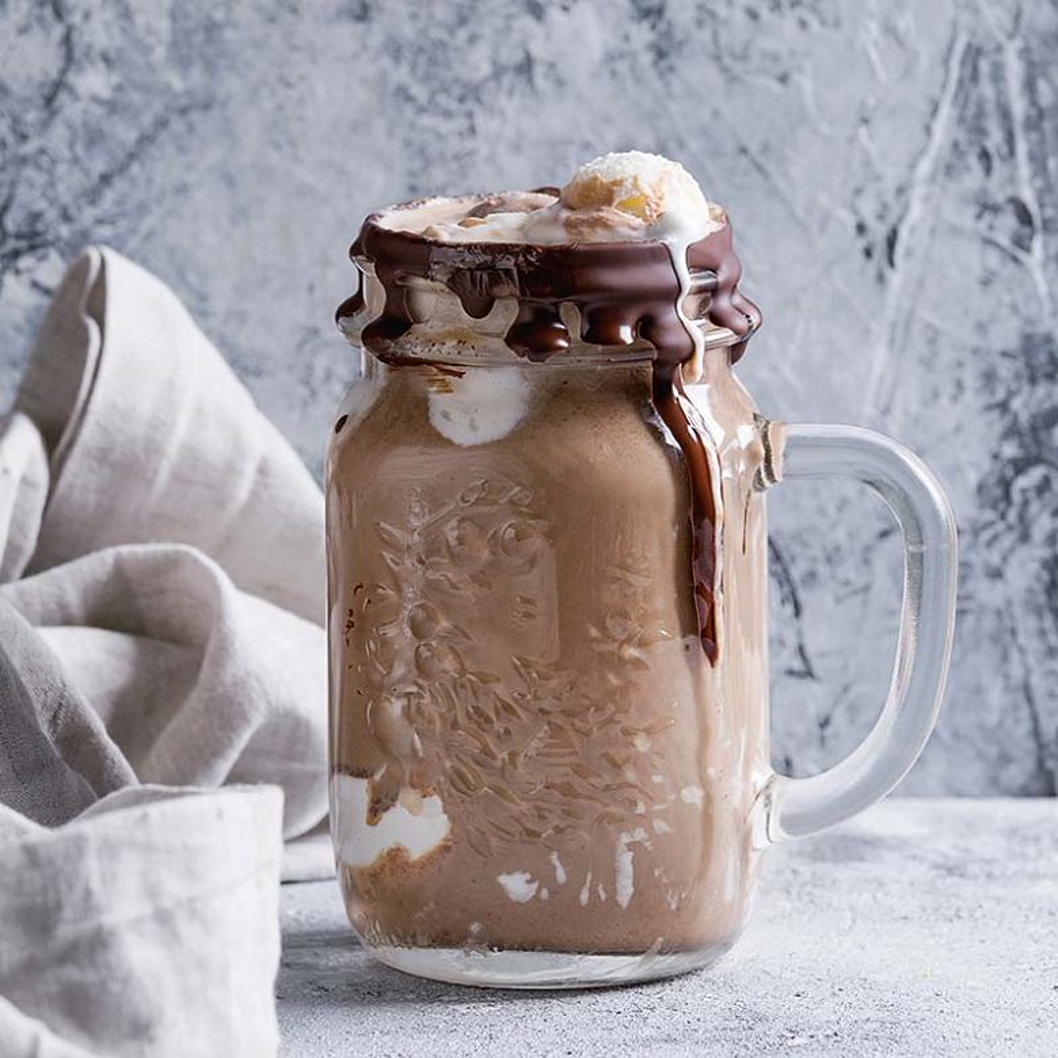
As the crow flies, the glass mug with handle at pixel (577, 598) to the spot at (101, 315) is 16.2 centimetres.
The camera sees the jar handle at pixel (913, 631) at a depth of 56.1 centimetres.
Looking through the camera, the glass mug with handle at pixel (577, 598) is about 53.0 centimetres away.
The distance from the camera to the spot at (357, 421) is 54.9 centimetres.
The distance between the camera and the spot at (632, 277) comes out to 52.1 centimetres.
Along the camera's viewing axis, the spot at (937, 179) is 71.1 centimetres out.
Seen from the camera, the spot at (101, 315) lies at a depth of 65.2 centimetres.
